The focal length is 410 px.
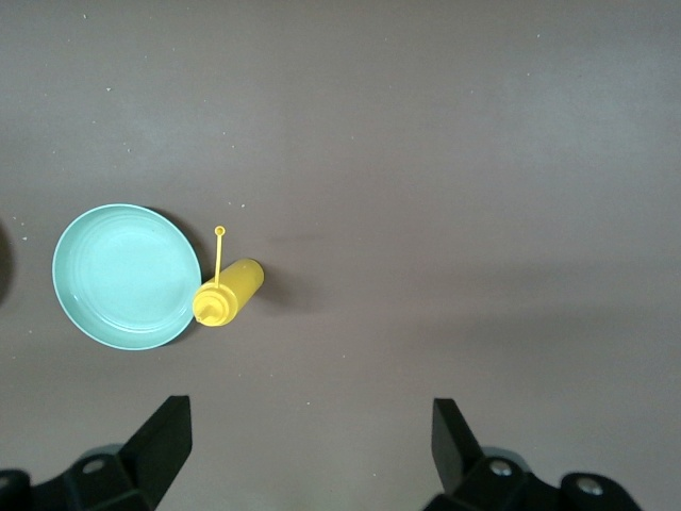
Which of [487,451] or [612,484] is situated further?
[487,451]

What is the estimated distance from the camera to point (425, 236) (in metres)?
0.547

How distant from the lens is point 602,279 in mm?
554

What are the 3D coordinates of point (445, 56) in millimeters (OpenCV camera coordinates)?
(127, -249, 509)

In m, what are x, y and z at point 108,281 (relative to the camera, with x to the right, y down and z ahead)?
(-0.323, 0.033, 0.561)

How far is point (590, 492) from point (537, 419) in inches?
22.72

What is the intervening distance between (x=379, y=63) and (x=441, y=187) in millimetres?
174

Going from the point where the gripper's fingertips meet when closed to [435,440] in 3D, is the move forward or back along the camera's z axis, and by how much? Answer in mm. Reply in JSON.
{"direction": "back", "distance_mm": 20}

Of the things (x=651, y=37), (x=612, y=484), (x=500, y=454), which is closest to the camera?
(x=612, y=484)

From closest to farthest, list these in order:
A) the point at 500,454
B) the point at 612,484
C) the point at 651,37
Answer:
1. the point at 612,484
2. the point at 651,37
3. the point at 500,454

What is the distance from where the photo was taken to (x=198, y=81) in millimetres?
519

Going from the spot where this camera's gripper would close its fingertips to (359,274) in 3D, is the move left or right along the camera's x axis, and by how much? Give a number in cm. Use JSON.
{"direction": "right", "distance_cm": 3.2}

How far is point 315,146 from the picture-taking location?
53.0 cm

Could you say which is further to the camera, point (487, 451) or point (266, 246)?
point (487, 451)

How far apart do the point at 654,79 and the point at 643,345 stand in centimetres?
35.1

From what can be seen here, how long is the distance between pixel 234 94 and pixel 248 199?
13.4cm

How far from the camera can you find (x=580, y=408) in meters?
0.587

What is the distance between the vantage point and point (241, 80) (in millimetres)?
518

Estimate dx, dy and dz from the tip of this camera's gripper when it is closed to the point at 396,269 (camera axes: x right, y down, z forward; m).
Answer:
(0.082, -0.043, 0.391)

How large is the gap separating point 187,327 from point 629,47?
26.70 inches

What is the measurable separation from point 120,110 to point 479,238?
0.497 metres

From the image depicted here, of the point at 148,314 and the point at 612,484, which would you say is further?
the point at 148,314

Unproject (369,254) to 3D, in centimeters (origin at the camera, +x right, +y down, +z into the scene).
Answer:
(3.5, -0.3, 55.2)

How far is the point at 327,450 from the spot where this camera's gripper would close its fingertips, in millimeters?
498

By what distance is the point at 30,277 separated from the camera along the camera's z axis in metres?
0.569

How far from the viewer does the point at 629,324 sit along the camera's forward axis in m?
0.564

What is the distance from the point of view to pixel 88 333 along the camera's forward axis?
1.828 feet
